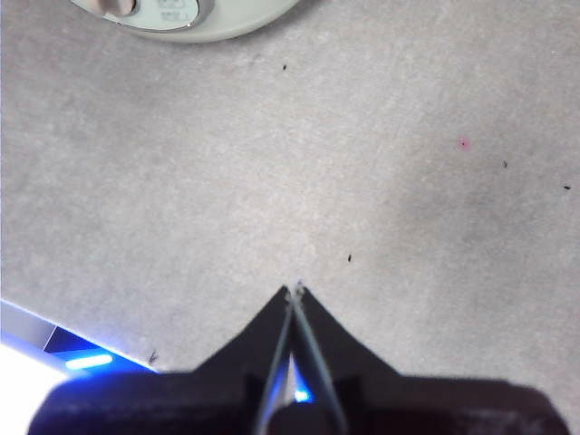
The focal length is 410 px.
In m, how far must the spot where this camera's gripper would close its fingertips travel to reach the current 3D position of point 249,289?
0.186

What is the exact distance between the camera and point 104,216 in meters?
0.319

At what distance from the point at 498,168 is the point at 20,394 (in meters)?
0.406

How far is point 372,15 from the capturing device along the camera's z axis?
353 millimetres

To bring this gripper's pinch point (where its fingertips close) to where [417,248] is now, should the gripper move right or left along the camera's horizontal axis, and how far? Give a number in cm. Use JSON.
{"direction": "right", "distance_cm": 9.5}

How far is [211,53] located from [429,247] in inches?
9.44

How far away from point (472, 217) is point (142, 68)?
0.967 ft

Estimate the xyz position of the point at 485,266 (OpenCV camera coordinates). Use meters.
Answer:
(0.147, 0.040, 0.320)

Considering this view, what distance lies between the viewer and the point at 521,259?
32.2cm

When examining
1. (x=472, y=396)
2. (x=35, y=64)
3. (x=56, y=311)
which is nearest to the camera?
(x=472, y=396)

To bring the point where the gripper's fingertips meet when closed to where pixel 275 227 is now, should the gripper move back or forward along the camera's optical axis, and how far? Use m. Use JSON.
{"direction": "forward", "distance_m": 0.188}

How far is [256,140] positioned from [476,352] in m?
0.236

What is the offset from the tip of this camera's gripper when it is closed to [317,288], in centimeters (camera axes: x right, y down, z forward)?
(1.6, 3.0, 18.1)

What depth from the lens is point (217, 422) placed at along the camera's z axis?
5.3 cm

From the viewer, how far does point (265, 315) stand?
0.104 m

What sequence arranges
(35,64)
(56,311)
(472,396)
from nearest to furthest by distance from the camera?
1. (472,396)
2. (56,311)
3. (35,64)

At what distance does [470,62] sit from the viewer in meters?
0.348

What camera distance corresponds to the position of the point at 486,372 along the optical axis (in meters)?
0.308

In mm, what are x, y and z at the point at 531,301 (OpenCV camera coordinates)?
(181, 66, 317)

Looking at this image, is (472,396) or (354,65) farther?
(354,65)

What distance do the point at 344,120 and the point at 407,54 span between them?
0.263ft

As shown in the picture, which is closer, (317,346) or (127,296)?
(317,346)

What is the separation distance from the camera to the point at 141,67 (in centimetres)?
33.9

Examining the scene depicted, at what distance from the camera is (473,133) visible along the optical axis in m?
0.338

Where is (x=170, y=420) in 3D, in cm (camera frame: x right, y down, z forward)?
(-1.6, 2.6, 5.3)

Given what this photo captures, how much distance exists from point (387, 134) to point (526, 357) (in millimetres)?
202
